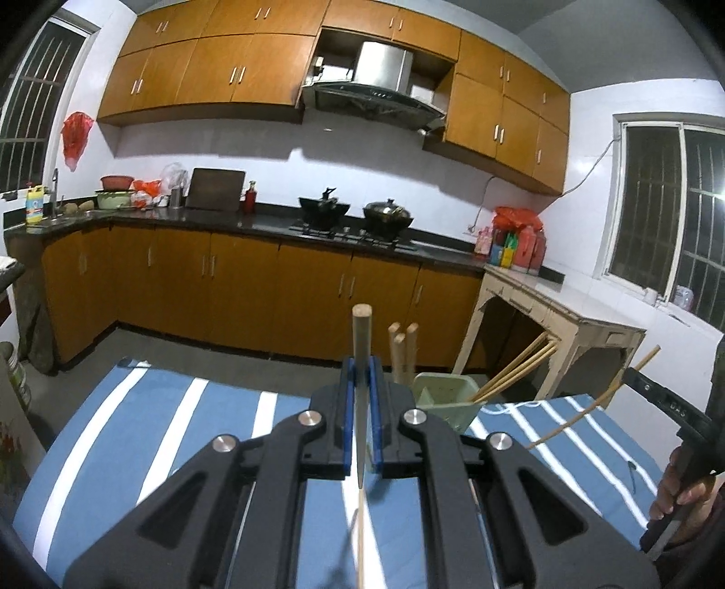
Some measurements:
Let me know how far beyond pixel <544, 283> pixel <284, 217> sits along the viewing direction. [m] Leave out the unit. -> 0.40
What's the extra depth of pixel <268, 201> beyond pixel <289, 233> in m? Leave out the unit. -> 0.42
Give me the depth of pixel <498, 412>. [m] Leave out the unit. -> 0.52
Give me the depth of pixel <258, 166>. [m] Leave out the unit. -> 1.69
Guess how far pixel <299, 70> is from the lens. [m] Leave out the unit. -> 1.20
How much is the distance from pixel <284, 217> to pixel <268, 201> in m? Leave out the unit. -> 0.18
